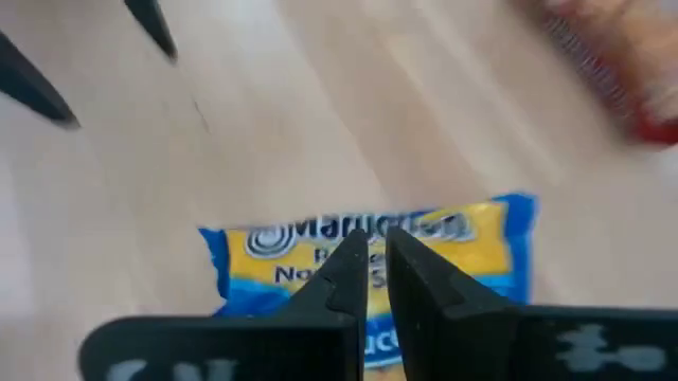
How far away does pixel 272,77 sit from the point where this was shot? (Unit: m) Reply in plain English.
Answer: Estimated at 0.202m.
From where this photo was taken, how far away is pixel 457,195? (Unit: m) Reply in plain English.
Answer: Approximately 0.175m.
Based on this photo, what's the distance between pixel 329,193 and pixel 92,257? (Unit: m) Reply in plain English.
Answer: Approximately 0.125m.
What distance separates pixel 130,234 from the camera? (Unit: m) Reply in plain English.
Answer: Pixel 130,234 sits about 0.176m away.
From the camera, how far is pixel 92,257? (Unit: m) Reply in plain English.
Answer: That's 0.173m.
